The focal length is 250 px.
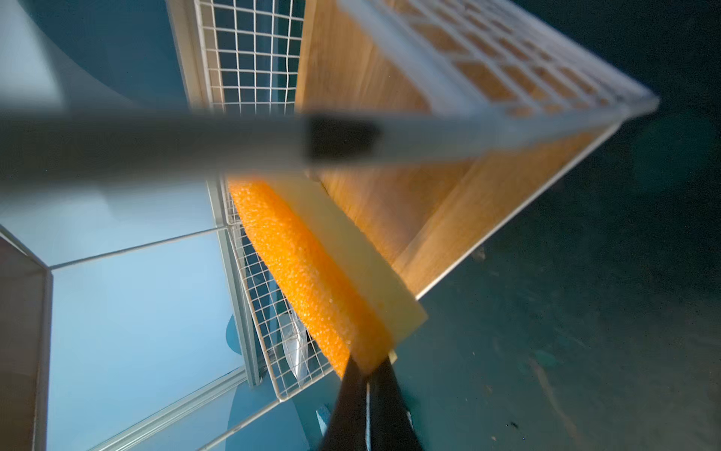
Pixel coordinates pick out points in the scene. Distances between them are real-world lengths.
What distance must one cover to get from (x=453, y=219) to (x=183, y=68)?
239 mm

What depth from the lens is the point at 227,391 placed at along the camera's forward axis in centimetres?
75.8

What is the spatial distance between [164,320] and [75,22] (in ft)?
1.507

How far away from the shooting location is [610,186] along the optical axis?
3.19 inches

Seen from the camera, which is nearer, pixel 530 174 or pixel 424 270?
pixel 530 174

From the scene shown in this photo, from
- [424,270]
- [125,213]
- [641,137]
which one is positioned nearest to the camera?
[641,137]

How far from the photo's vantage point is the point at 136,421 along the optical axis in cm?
65.5

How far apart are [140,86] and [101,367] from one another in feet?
1.694

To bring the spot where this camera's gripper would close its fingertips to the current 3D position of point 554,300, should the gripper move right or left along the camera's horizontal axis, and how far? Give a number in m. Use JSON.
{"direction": "right", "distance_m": 0.079}

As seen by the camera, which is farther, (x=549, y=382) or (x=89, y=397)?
(x=89, y=397)

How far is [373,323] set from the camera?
0.242 feet

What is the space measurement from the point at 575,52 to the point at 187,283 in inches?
21.94

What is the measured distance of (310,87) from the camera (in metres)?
0.202

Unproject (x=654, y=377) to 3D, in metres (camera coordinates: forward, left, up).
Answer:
(0.083, -0.096, -0.053)

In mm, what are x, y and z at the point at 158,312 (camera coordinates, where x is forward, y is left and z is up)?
(456, 370, -181)

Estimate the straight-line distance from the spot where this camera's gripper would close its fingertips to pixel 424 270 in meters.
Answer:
0.069

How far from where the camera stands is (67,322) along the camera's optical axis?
369 mm

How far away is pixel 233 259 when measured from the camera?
1.246 feet

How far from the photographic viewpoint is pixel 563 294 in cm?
9.9

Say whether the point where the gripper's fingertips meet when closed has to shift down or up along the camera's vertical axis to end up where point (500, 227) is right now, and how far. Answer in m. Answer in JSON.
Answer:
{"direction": "up", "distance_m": 0.042}

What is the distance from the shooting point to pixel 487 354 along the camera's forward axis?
135 millimetres

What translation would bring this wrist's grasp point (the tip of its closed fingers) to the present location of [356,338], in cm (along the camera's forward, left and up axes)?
(-2.2, 0.1, 1.5)

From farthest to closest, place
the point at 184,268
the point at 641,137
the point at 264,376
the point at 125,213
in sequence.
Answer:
the point at 264,376, the point at 184,268, the point at 125,213, the point at 641,137

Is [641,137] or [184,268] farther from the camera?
[184,268]

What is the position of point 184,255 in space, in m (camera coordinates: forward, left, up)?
(0.407, 0.287, -0.075)

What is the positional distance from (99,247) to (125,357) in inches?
11.69

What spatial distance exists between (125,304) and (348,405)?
520 mm
